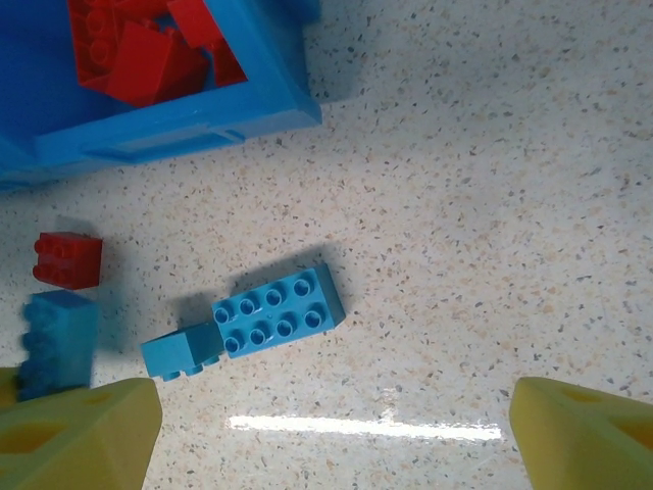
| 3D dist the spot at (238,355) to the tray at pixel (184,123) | 11.9 centimetres. |
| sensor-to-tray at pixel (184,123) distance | 17.2 centimetres. |
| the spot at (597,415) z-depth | 6.9 centimetres. |
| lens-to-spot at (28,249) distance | 28.2 centimetres. |
